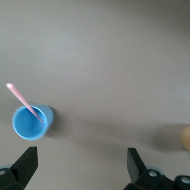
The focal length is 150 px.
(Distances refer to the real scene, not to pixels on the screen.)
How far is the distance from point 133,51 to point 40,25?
27.7 cm

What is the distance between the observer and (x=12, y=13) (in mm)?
434

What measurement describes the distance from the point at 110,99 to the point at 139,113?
9.6 centimetres

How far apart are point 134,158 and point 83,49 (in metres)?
0.368

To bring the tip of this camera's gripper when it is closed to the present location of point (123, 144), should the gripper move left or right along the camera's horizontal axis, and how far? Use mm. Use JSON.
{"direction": "right", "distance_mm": 98}

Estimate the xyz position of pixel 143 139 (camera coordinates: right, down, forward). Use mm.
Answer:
(146, 134, 455)

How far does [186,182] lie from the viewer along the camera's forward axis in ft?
0.306

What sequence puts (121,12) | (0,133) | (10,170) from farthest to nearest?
(0,133) > (121,12) > (10,170)

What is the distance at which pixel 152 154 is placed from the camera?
1.500 ft

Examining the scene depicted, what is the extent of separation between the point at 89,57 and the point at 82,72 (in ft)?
0.156

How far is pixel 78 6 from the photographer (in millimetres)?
431

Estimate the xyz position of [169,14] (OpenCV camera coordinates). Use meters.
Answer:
(0.209, -0.226, 0.429)

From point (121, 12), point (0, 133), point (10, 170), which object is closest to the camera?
point (10, 170)

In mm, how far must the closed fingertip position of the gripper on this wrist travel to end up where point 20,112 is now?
257

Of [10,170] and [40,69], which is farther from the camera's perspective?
[40,69]

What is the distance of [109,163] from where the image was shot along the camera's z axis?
1.512 feet

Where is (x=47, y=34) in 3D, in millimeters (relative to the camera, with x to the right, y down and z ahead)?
(-136, -173, 437)

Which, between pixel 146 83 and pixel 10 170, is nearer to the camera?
pixel 10 170

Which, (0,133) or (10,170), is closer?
(10,170)

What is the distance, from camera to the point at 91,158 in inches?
18.13

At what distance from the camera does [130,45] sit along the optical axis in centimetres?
43.7

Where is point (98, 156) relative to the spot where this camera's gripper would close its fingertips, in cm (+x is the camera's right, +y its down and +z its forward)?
(2.2, 12.4, 29.6)

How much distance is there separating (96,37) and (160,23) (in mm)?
183

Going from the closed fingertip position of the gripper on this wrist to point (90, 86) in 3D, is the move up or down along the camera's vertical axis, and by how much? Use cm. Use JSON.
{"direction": "up", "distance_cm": 8.6}

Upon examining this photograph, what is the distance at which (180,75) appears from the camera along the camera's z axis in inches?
17.34

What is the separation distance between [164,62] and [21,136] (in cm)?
42.6

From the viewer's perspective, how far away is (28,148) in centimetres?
14.1
